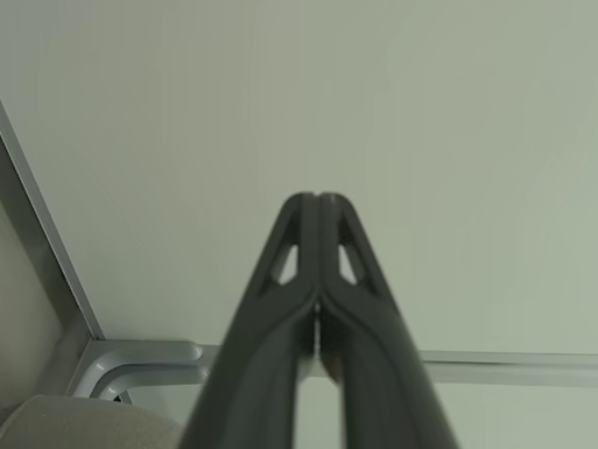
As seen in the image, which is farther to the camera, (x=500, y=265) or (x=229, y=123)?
(x=500, y=265)

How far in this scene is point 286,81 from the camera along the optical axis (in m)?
0.59

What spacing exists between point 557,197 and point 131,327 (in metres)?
0.63

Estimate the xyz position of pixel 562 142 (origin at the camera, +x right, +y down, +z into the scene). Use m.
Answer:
(0.279, -0.086, 0.594)

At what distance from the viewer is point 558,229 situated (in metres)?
0.67

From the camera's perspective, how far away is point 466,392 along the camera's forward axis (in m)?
0.86

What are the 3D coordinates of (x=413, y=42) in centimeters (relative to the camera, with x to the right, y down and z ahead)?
(11.4, -18.0, 55.1)

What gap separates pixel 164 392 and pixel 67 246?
0.33 metres

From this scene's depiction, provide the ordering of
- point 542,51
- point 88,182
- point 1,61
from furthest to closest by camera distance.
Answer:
point 88,182 > point 1,61 > point 542,51

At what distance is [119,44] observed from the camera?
1.916 feet

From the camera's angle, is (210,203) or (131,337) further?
(131,337)

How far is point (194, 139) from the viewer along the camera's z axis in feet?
2.14

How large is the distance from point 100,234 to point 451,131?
1.543ft

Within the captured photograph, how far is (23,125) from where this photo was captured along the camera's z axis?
660 millimetres

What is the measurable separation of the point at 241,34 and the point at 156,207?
10.31 inches

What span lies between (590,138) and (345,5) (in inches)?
11.41

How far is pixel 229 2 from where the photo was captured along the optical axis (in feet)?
1.79

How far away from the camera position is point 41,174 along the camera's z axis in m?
0.71

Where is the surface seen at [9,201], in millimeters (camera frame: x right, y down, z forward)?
(-400, -33, 787)

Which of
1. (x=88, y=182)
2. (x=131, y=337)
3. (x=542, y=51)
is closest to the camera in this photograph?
(x=542, y=51)

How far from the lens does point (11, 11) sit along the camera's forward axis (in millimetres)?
570

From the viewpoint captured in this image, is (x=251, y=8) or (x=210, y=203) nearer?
(x=251, y=8)

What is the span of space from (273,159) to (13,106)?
30.6cm
